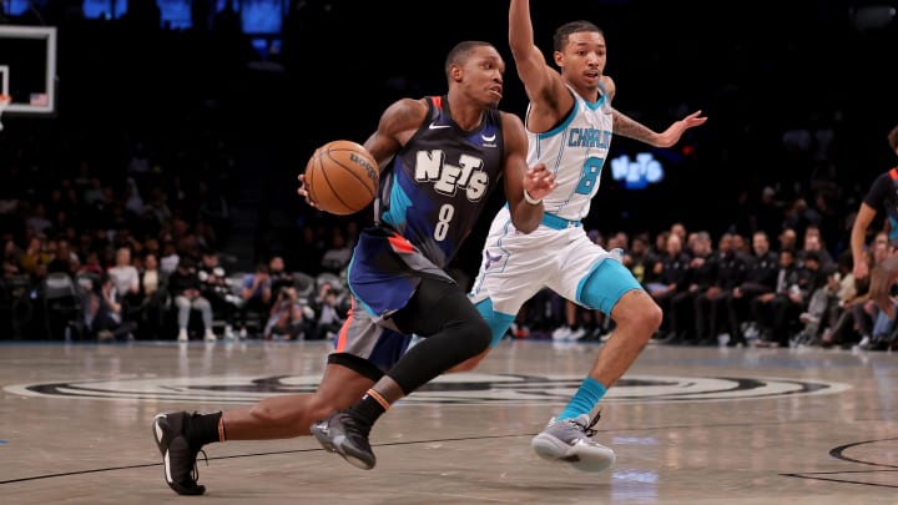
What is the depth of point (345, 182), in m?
5.227
